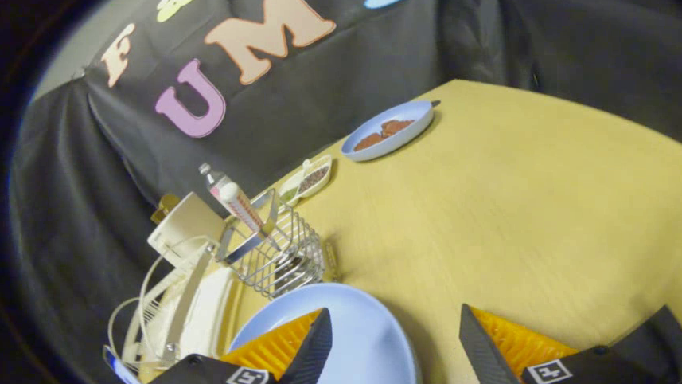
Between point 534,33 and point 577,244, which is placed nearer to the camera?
point 577,244

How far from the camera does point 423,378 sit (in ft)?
0.366

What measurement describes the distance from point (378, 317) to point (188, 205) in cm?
66.3

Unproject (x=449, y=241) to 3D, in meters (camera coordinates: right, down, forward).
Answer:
(0.087, 0.046, 0.196)

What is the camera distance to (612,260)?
0.086 m

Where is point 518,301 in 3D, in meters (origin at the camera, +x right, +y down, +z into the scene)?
(0.103, 0.075, 0.116)

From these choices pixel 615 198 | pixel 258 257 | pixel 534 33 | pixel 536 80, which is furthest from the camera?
pixel 536 80

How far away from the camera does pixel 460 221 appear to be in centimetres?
20.8

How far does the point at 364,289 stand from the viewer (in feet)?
0.687

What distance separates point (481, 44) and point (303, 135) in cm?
66.1

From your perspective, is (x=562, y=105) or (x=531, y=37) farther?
(x=531, y=37)

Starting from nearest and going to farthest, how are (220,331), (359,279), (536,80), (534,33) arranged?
(359,279) < (220,331) < (534,33) < (536,80)

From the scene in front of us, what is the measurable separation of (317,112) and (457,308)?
2.623 feet

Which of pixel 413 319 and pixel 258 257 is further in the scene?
pixel 258 257

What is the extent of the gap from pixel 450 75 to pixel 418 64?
0.101 metres

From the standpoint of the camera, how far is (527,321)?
10.1cm

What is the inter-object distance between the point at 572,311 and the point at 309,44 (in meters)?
0.892

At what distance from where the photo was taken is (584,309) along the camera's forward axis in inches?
3.15

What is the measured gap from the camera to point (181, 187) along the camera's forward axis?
0.966 m

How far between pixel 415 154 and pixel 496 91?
0.852 ft

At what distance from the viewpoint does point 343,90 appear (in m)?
0.773

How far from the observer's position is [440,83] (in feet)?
2.185

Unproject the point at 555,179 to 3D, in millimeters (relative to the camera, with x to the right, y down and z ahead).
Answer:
(186, -17, 172)
